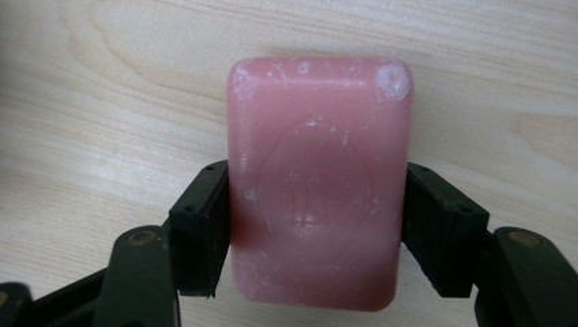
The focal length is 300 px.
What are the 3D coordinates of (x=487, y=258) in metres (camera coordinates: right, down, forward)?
(0.045, 0.021, 0.066)

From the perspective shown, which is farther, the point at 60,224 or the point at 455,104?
the point at 60,224

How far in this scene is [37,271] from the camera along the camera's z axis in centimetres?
13.8

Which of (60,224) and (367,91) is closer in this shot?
(367,91)

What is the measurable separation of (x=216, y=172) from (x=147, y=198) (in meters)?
0.053

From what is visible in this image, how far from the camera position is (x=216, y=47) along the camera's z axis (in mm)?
110

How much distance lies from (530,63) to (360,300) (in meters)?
0.097

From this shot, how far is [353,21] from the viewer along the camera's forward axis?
0.103 metres

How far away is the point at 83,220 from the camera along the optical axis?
130 millimetres

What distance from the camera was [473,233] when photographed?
0.067 m

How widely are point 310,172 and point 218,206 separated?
0.025 meters

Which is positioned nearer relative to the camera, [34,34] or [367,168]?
[367,168]

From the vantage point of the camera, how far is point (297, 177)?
0.257 feet

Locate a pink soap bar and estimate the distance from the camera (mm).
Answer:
[316,184], 78 mm

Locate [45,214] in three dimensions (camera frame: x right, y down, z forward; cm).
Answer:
(-10.9, 2.3, 13.2)

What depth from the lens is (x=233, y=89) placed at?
7.6 centimetres

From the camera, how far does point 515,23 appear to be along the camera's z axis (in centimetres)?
9.8

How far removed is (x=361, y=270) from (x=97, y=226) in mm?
115
